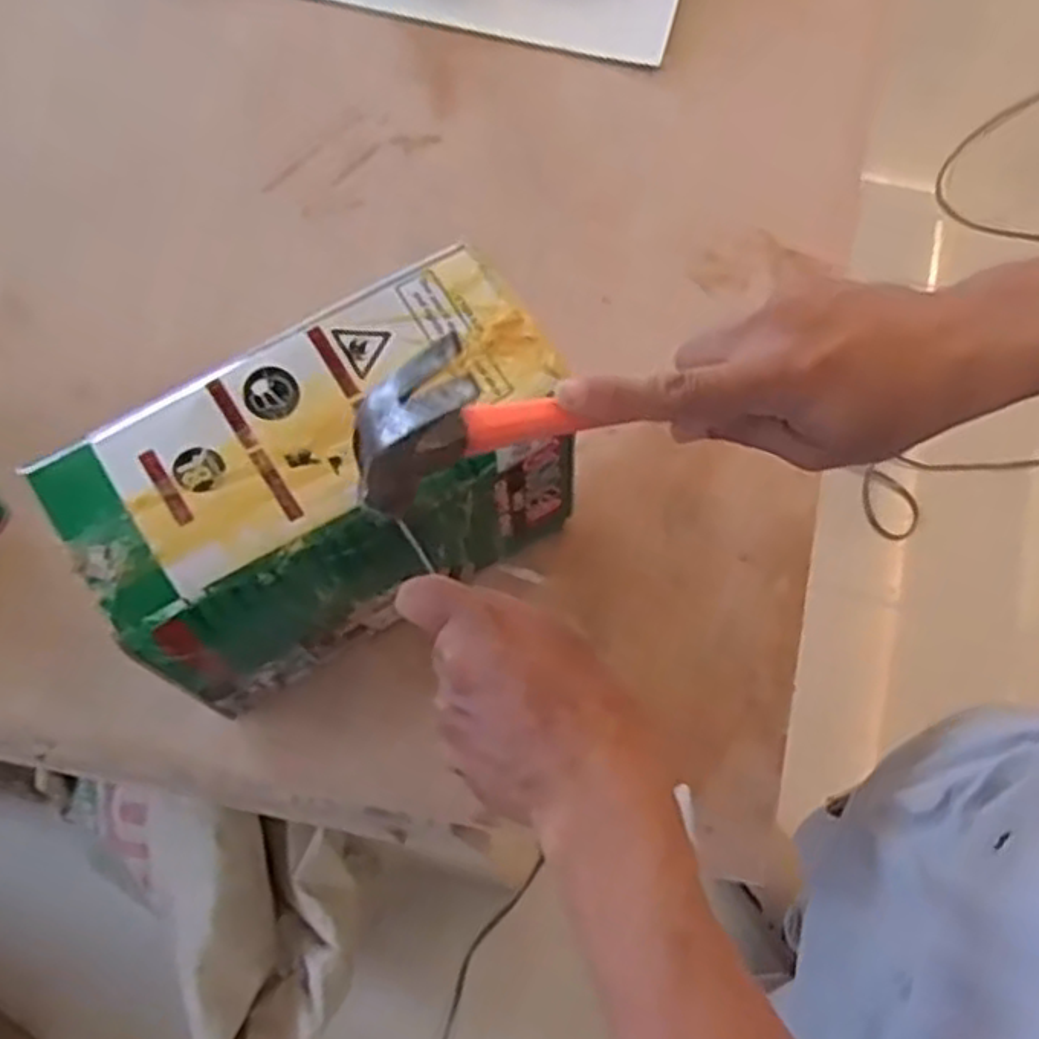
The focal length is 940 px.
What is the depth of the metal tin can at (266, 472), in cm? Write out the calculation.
Edge pixels: (98, 609), (559, 364)
Real size: about 26.1 cm
Size in the image = sqrt((559 - 98)^2 + (609 - 364)^2) = 522 px
Depth = focal length * real size / size in the image = 940 * 26.1 / 522 = 47.0 cm
